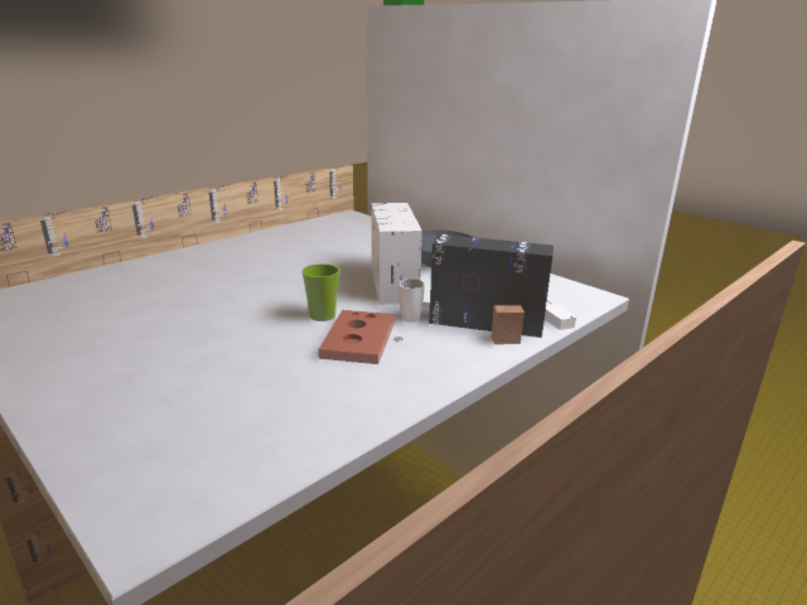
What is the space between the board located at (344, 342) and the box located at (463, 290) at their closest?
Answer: 2.6 in
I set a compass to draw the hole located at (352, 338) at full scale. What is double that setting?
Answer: 1.4 in
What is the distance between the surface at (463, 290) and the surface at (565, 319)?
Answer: 8.1 in
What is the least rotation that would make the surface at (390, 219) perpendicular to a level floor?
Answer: 90 deg
